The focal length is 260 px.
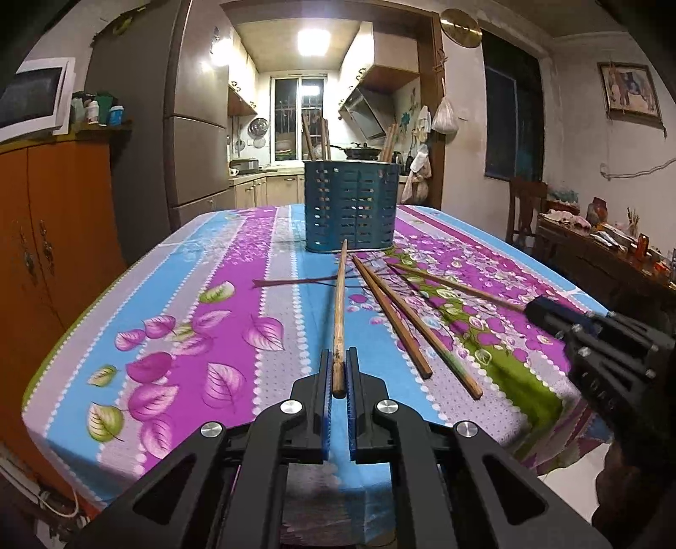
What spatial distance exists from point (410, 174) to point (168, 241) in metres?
1.58

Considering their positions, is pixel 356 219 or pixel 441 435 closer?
pixel 441 435

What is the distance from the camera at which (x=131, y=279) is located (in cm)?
31.5

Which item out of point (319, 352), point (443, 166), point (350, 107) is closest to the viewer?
point (319, 352)

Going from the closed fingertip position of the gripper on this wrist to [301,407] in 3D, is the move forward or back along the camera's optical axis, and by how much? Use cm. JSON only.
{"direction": "back", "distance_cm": 5.1}

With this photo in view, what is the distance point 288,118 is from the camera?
3108mm

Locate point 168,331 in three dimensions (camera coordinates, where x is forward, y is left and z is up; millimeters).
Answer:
(216, 167, -43)

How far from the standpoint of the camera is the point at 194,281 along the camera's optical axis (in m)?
0.31

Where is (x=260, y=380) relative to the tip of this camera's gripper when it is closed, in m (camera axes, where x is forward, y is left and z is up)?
(0.043, 0.055, -0.032)

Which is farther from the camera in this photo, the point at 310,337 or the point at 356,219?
the point at 356,219

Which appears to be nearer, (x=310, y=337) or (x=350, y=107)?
(x=310, y=337)

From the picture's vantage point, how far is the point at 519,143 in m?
1.51

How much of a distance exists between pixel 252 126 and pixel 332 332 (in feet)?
12.20

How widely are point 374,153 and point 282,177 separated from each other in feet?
4.33

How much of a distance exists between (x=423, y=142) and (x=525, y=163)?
1039 mm

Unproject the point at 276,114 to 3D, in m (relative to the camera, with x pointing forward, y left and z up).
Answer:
(3.034, 0.863, 2.473)

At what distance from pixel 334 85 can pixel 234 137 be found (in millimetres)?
1594

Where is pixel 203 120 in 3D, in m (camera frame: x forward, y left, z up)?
(0.846, 0.581, 0.727)

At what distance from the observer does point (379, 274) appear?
33.7cm

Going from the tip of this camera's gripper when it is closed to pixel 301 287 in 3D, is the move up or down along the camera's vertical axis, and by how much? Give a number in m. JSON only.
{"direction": "up", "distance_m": 0.035}

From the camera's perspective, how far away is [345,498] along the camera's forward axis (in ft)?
0.33

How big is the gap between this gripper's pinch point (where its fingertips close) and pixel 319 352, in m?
0.08

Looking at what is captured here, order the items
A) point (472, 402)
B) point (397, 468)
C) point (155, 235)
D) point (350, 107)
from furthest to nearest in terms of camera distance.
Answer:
point (350, 107)
point (155, 235)
point (472, 402)
point (397, 468)

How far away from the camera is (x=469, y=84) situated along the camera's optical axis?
119.9cm

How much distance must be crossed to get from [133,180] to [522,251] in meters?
2.46

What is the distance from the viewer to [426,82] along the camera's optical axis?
4.344 ft

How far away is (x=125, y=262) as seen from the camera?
77.2cm
